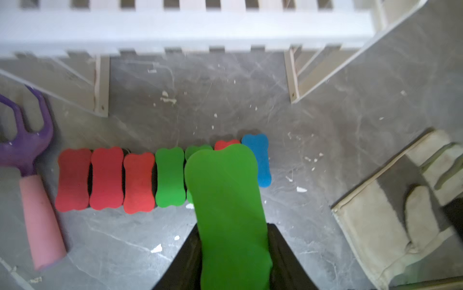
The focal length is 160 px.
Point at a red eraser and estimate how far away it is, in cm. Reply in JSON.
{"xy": [139, 200], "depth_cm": 20.1}
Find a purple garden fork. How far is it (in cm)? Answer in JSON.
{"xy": [44, 244], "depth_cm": 18.4}
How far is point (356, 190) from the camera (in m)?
0.249
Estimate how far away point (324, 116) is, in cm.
26.6
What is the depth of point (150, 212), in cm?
22.0
